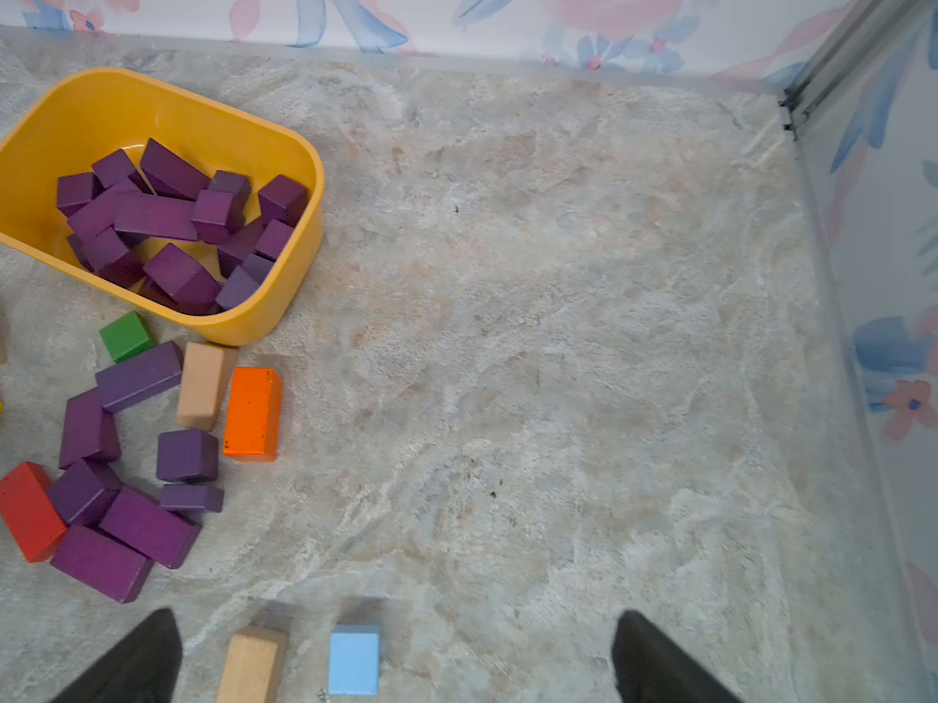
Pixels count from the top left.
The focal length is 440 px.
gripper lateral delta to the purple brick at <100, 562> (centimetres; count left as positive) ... 21.2
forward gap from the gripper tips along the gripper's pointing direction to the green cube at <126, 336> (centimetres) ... 26.5
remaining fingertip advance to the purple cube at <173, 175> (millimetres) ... 339
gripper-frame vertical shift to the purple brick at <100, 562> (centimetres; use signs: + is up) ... -14.7
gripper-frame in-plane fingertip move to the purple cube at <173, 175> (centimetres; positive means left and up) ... [20.0, 7.2]
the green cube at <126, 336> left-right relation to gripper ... left
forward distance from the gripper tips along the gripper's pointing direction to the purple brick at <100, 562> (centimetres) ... 15.3
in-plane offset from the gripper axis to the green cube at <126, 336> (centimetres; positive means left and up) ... [22.7, -3.5]
